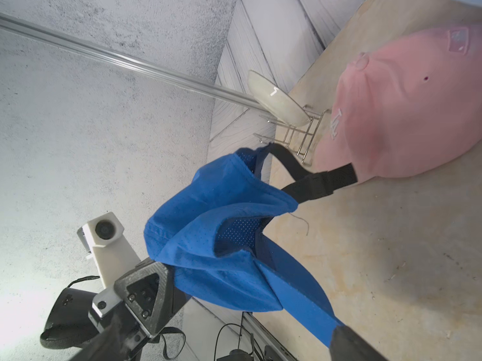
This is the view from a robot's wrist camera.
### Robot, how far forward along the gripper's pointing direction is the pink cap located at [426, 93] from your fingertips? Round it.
0.18 metres in the pointing direction.

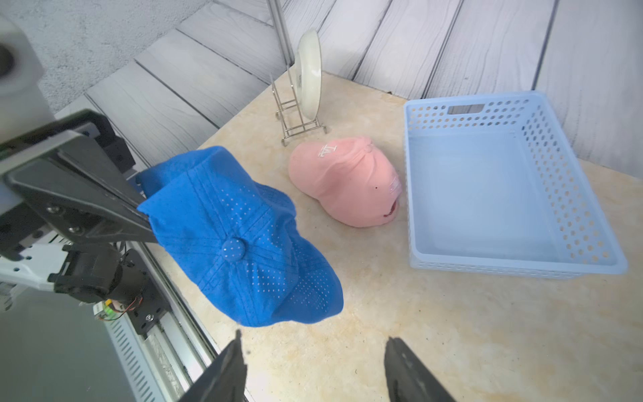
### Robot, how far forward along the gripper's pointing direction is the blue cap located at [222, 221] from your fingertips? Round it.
0.07 metres in the pointing direction.

